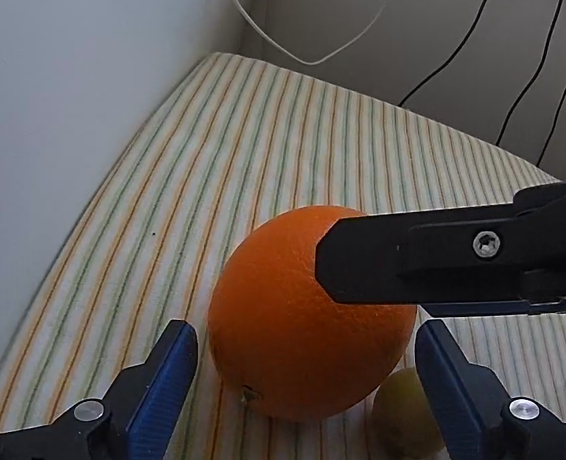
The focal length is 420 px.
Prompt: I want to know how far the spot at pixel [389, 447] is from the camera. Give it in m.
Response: 0.135 meters

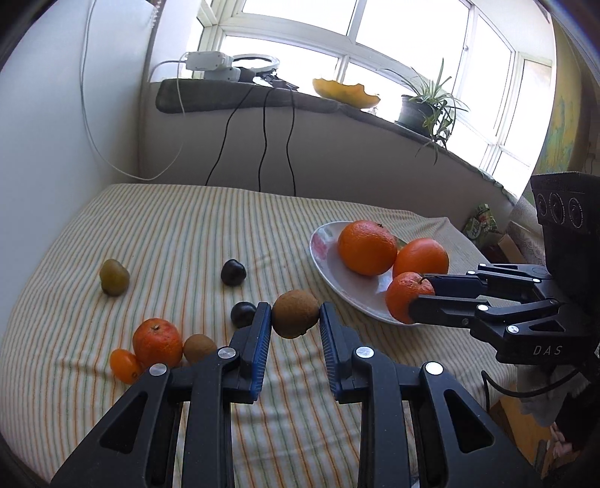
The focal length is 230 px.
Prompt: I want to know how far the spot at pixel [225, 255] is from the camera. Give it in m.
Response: 0.255 meters

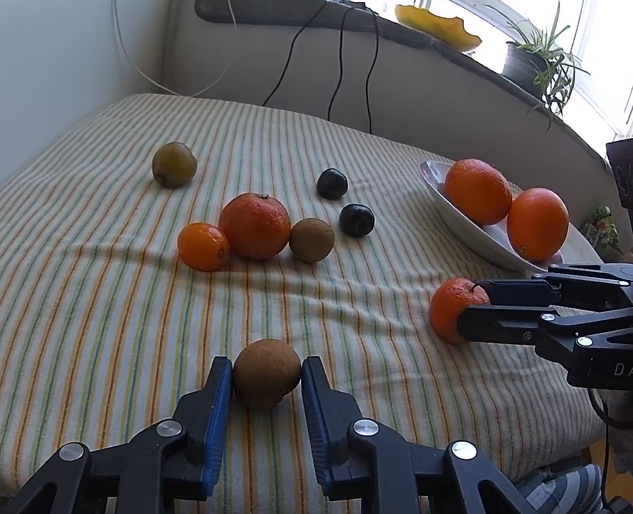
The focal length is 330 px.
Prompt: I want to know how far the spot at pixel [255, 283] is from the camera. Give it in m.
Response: 0.163 meters

